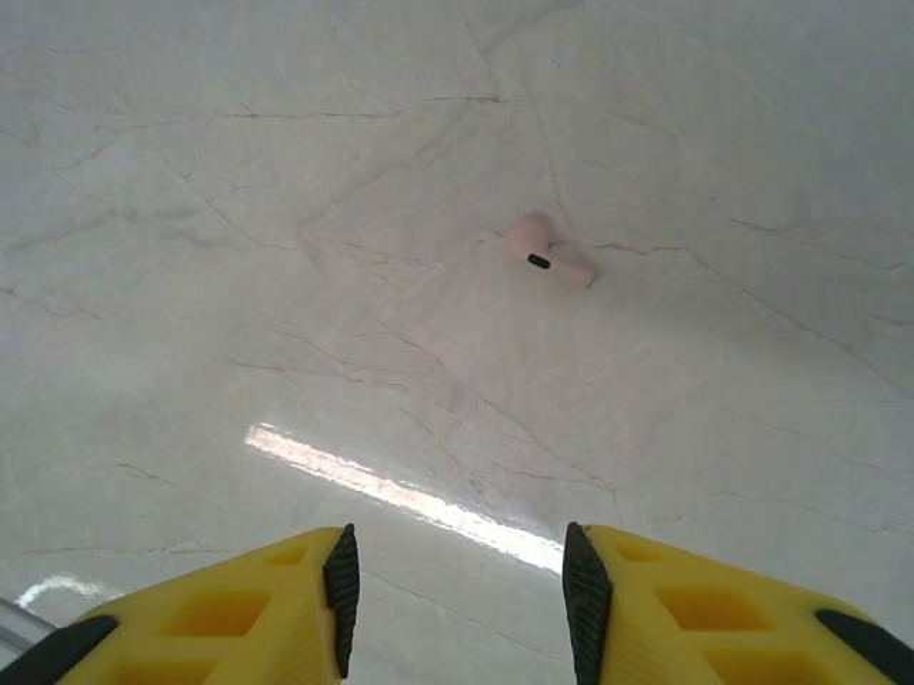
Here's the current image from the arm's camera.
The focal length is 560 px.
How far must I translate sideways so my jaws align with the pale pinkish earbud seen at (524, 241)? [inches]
0.9 in to the right
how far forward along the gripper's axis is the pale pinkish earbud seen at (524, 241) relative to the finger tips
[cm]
~12.5 cm
